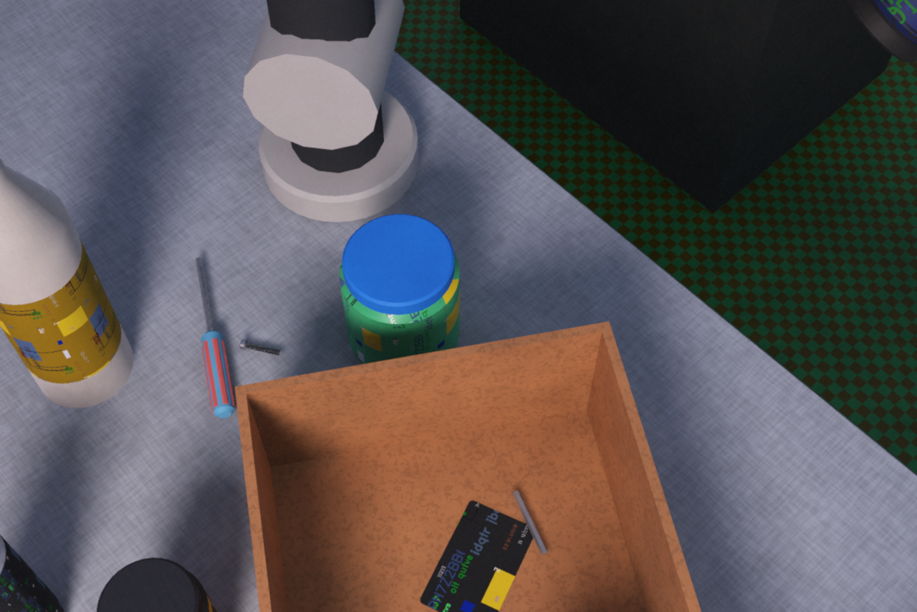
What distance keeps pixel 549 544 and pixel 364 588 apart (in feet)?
0.450

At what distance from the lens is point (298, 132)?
3.025ft

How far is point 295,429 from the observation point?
32.80 inches

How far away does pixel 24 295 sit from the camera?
772 mm

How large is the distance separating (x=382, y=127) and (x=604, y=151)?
3.838ft

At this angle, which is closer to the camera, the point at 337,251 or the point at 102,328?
the point at 102,328

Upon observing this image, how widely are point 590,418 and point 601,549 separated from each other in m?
0.103

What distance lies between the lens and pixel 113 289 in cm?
96.5

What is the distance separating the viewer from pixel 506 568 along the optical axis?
832mm

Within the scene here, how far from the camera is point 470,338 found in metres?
0.939

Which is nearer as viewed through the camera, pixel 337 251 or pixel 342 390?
pixel 342 390

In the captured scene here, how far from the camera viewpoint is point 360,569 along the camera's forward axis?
833 millimetres

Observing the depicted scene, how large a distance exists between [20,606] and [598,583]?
38.8 cm

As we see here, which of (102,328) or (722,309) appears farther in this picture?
(722,309)

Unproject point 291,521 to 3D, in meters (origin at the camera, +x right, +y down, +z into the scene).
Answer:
(-0.122, 0.158, 0.852)

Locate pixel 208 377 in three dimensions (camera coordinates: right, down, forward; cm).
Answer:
(-19.6, 5.6, 90.7)

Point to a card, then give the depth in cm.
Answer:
(478, 562), 83.4 cm

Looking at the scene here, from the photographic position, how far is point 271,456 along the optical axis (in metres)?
0.862
